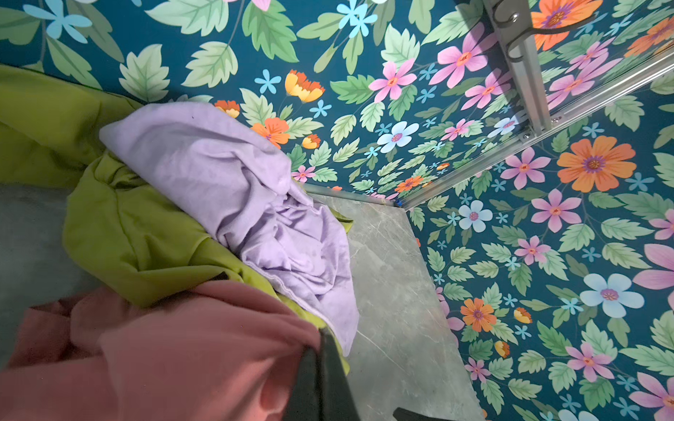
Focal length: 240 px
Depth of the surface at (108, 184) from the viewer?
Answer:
21.6 centimeters
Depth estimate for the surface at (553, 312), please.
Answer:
61.4 centimeters
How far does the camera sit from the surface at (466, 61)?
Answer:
38.5 centimeters
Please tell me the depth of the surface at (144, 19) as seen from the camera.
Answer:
21.2 centimeters
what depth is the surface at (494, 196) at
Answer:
70.9 centimeters
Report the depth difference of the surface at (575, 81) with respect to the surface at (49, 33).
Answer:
31.7 centimeters
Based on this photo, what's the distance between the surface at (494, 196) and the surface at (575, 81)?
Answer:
28.5 centimeters
